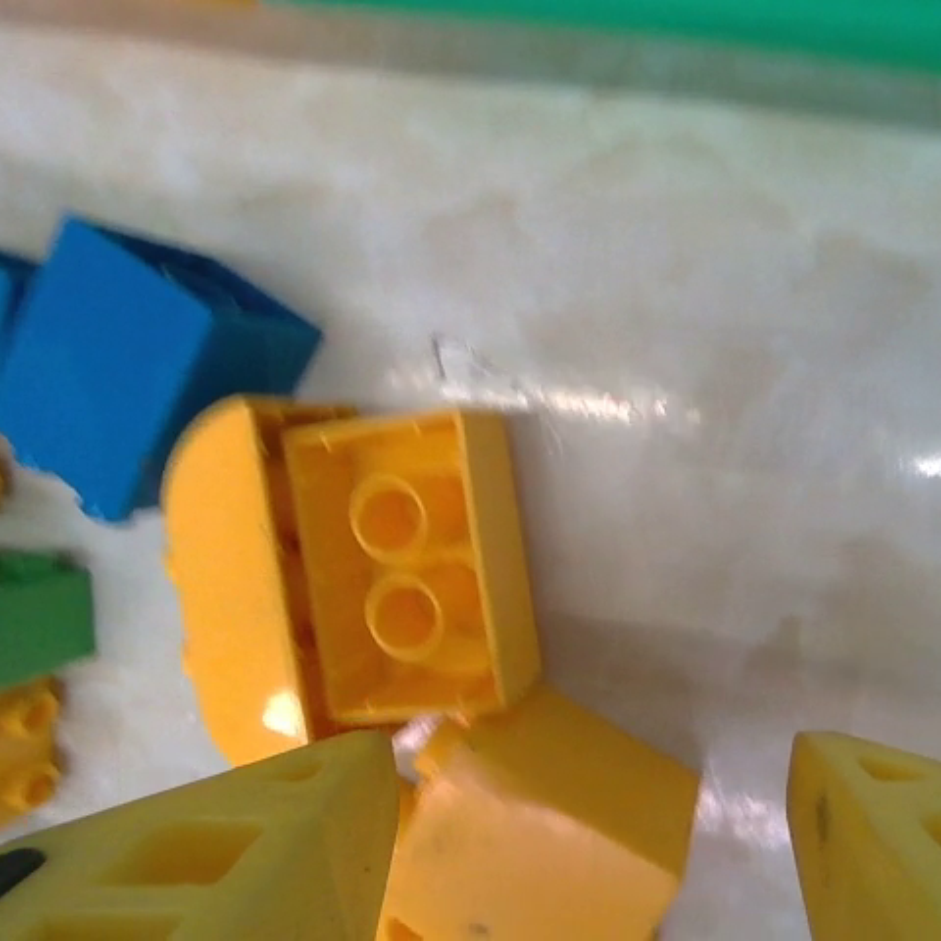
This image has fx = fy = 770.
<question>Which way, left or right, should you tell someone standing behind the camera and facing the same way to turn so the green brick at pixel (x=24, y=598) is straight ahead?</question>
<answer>left</answer>
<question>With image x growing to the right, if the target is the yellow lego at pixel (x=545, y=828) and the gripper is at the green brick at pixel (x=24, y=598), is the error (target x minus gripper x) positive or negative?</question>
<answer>positive</answer>
